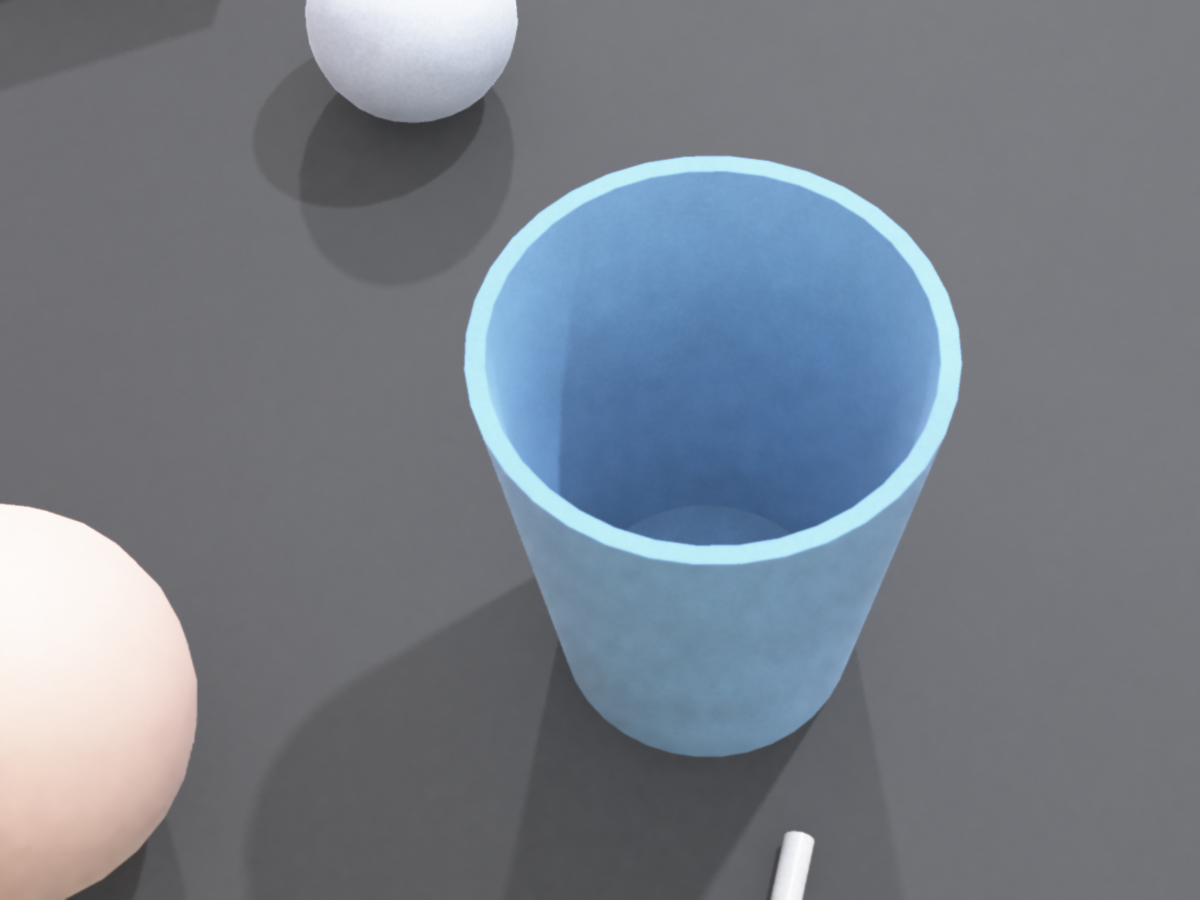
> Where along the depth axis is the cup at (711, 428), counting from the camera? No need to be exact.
Its depth is about 17 inches.
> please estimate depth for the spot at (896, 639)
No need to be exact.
17 inches.
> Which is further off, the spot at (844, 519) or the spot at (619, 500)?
Farther: the spot at (619, 500)
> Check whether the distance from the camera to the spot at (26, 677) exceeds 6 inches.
Yes.
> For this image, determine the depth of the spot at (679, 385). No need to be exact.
16 inches, roughly.
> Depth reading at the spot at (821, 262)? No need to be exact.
Estimated at 15 inches.
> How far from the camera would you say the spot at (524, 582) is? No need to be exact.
It's 17 inches away.
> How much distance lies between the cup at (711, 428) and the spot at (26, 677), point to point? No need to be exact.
Straight line: 5 inches.
